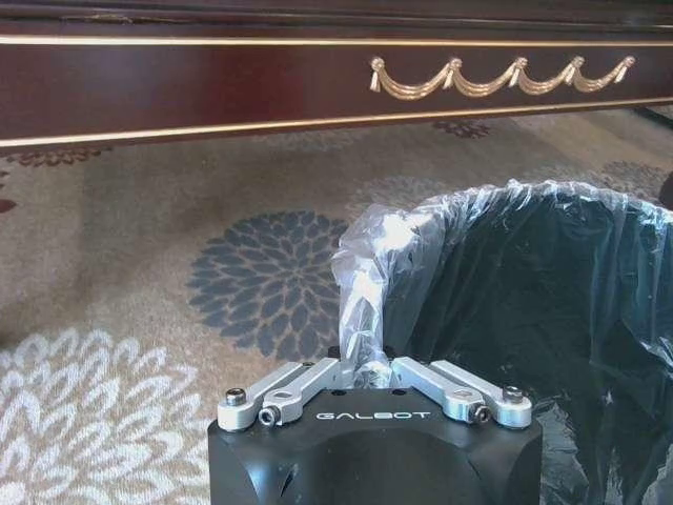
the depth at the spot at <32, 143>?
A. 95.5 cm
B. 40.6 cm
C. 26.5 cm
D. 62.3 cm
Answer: B
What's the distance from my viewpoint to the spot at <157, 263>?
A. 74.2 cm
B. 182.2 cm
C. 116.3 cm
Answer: A
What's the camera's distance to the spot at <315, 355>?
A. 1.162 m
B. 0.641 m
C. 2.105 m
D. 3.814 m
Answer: B
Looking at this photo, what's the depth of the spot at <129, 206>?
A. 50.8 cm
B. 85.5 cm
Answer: B
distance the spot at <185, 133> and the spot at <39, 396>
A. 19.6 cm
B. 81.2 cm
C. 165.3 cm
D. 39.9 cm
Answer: D
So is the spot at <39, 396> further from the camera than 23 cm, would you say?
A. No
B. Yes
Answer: B
